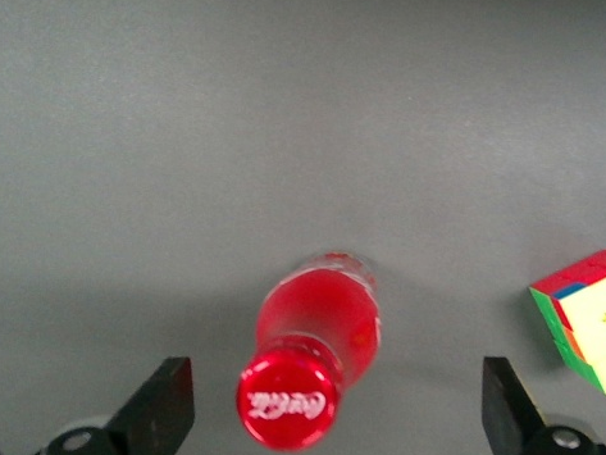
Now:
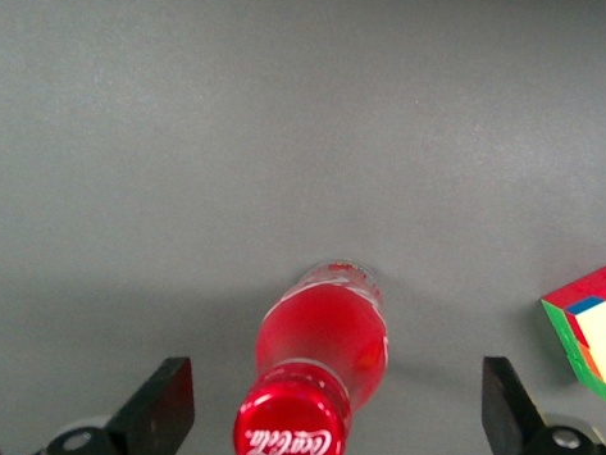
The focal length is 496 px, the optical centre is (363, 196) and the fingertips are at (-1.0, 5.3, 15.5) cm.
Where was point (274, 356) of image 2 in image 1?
[273, 331]
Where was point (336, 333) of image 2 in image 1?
[331, 311]
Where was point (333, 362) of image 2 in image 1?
[328, 336]
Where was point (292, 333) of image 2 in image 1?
[290, 311]
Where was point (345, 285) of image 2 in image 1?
[340, 270]
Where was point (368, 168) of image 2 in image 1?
[363, 162]
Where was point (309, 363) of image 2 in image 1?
[306, 336]
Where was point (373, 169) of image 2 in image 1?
[368, 163]
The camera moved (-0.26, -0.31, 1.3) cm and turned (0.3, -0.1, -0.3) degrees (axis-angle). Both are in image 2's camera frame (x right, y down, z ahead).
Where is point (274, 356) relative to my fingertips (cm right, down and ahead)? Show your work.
Match in image 1: (273, 331)
Lens distortion: small
Corrected for the turn = (273, 331) rotated by (-0.3, 0.1, 0.3) degrees = (273, 333)
Disparity in y = 333 − 356 = -23 px
Pixels from centre = 333 − 196 = 137 px
Depth = (focal length × move down − pixels from centre × move ahead) ÷ disparity = (496 × (-0.31) − 137 × 1.3) ÷ (-23) = (-153.76 − 178.1) ÷ (-23) = -331.86 ÷ (-23) = 14.4 cm
Right of the camera = (x − centre x) × depth ÷ focal length = (274 − 363) × 14.4 ÷ 496 = -2.6 cm
Down from the camera = (y − centre y) × depth ÷ focal length = (356 − 196) × 14.4 ÷ 496 = 4.6 cm
Offset = (right, down, depth) − fingertips = (-2.6, 4.6, 14.4) − (-1.0, 5.3, 15.5) = (-1.6, -0.7, -1.1) cm
Between the fingers? yes
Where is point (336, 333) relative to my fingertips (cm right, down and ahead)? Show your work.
Match in image 1: (331, 311)
Lens distortion: small
Corrected for the turn = (331, 311) rotated by (-0.3, 0.1, 0.3) degrees = (331, 314)
Disparity in y = 314 − 333 = -19 px
Pixels from centre = 314 − 196 = 118 px
Depth = (focal length × move down − pixels from centre × move ahead) ÷ disparity = (496 × (-0.31) − 118 × 1.3) ÷ (-19) = (-153.76 − 153.4) ÷ (-19) = -307.16 ÷ (-19) = 16.2 cm
Right of the camera = (x − centre x) × depth ÷ focal length = (336 − 363) × 16.2 ÷ 496 = -0.9 cm
Down from the camera = (y − centre y) × depth ÷ focal length = (333 − 196) × 16.2 ÷ 496 = 4.5 cm
Offset = (right, down, depth) − fingertips = (-0.9, 4.5, 16.2) − (-1.0, 5.3, 15.5) = (0.1, -0.8, 0.7) cm
Between the fingers? maybe
